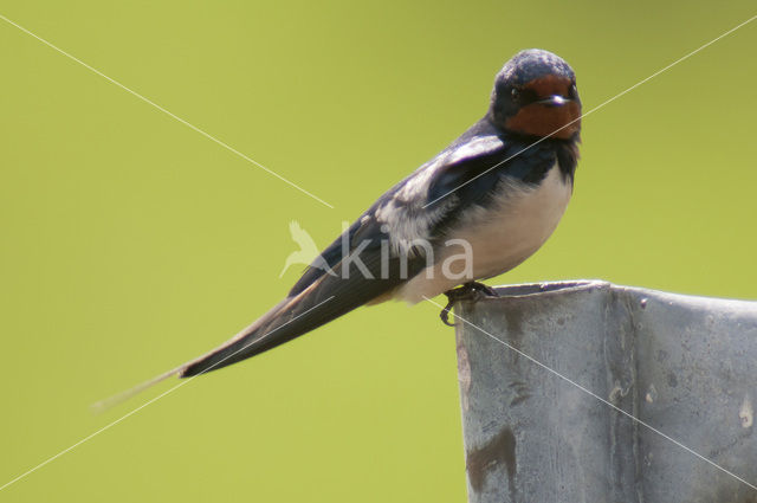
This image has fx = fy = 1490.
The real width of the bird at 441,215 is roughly 1.7 inches.
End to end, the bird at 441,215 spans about 6.5 inches.
